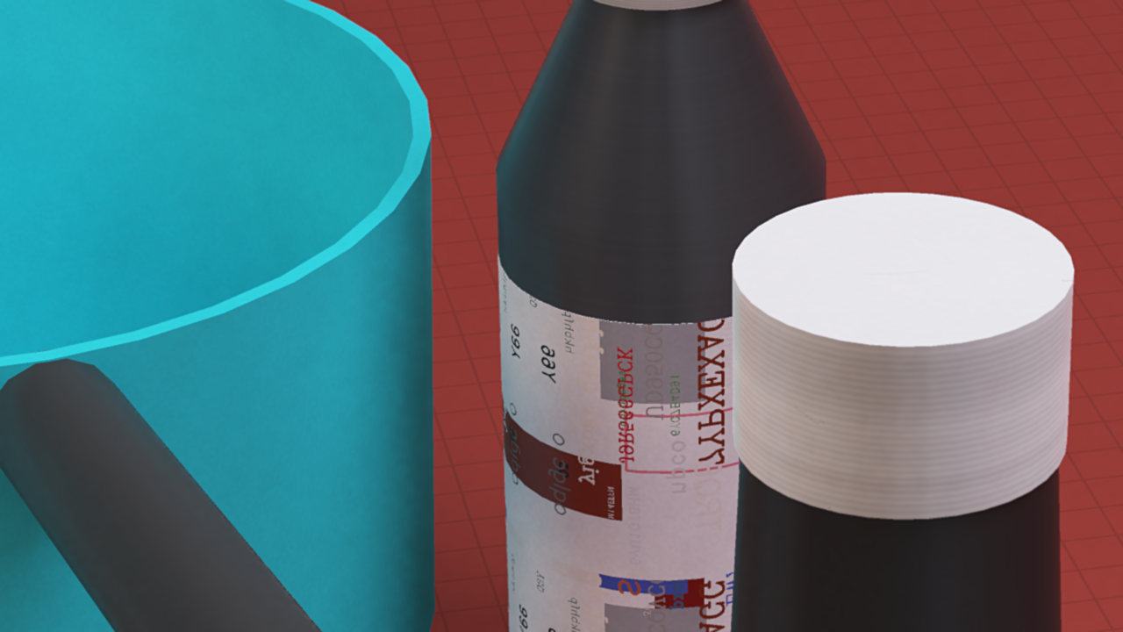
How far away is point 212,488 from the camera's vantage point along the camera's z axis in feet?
2.21

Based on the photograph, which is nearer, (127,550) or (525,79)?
(127,550)

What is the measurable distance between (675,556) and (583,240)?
58mm

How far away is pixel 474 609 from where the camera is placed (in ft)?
2.50

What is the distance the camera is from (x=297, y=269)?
0.68 meters

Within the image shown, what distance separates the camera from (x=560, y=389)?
0.68 meters

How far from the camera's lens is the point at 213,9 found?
2.576 ft

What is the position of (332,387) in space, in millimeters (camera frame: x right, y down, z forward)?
(-37, 12, 689)

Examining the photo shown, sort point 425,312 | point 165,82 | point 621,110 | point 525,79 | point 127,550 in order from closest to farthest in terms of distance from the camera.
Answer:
point 127,550 < point 621,110 < point 425,312 < point 165,82 < point 525,79

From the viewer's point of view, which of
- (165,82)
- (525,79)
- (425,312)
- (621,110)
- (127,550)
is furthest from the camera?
(525,79)

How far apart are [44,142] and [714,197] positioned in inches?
7.73

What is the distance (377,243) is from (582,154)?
0.156 feet

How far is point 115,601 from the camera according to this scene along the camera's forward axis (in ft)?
1.87

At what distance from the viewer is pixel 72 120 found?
806 mm

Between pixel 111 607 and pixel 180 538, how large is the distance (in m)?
0.01

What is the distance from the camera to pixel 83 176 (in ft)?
2.66

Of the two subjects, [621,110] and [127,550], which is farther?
[621,110]

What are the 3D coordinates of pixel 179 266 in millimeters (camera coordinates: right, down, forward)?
(-74, -10, 814)

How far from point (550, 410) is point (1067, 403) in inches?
12.20

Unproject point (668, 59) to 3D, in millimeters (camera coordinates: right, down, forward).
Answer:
(17, -40, 655)

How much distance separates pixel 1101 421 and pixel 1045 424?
1.501 feet

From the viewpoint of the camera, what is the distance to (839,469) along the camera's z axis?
0.36m

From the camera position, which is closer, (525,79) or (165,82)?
(165,82)
